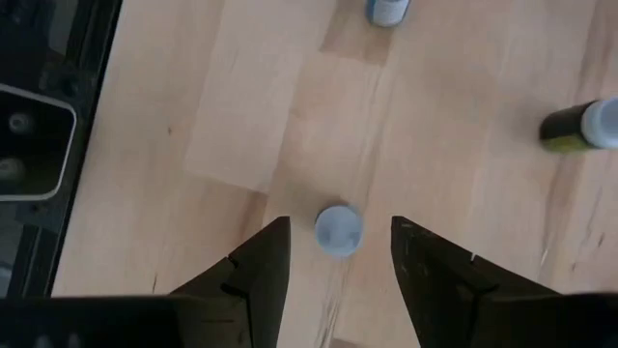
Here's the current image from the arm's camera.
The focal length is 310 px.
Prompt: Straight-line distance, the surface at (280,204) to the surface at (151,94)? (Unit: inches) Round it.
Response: 3

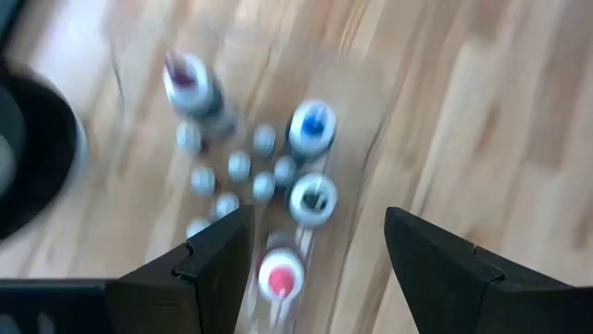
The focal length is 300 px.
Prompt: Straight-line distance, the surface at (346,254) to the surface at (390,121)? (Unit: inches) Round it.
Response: 5

